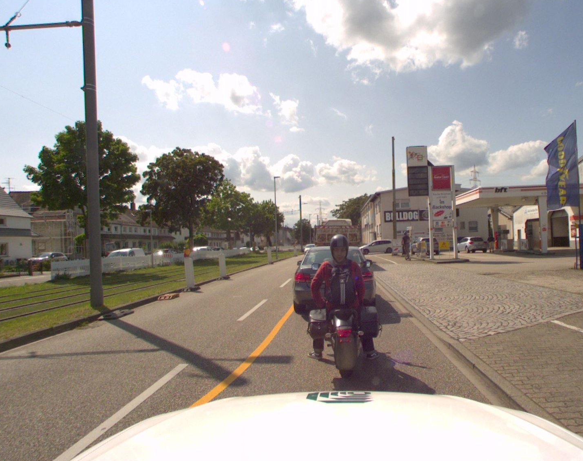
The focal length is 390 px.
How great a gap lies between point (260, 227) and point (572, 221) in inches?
2083

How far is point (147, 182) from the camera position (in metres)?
43.8

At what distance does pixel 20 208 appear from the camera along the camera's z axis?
52410 mm

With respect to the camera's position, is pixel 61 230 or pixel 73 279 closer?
pixel 73 279

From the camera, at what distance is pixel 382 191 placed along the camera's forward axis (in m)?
48.6

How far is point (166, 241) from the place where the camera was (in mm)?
80582

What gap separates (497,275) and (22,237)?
157 feet

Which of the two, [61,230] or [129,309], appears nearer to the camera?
[129,309]

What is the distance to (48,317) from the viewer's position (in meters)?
9.83

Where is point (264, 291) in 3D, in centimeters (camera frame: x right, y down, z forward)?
(-80, 198, 1302)

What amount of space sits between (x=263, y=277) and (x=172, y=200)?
24.4 m

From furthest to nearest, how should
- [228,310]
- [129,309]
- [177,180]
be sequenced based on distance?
[177,180] > [129,309] > [228,310]

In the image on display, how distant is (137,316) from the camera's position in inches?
387

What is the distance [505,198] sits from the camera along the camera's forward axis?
28685 mm

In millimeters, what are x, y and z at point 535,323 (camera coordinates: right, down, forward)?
(4135, 1544, 6206)

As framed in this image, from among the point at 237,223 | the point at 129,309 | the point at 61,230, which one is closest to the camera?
the point at 129,309

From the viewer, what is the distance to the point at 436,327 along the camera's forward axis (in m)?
6.63

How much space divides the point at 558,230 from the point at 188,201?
39448mm

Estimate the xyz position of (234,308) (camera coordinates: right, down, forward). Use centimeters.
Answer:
(-133, 188, 978)

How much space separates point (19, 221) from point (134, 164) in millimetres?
24345

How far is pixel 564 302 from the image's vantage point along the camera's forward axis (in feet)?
25.3

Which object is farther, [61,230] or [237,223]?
[237,223]

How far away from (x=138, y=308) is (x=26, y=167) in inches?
746
